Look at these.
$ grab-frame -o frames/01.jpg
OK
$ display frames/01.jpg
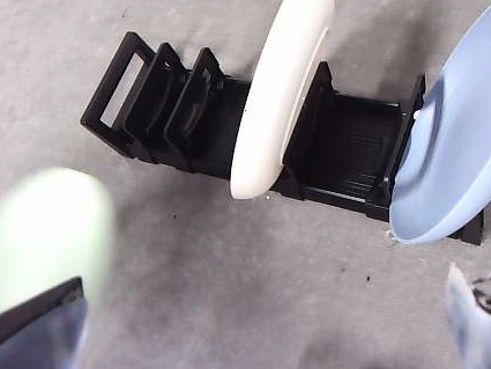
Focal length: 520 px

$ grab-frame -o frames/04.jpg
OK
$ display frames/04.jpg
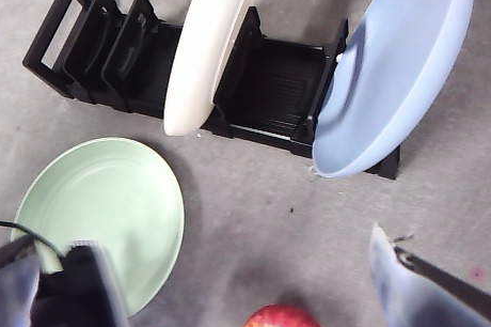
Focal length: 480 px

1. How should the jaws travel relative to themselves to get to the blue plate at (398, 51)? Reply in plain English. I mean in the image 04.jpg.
15.8 cm right, 0.8 cm up and 29.0 cm forward.
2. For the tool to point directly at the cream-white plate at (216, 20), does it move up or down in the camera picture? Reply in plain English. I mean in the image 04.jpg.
Nudge it up.
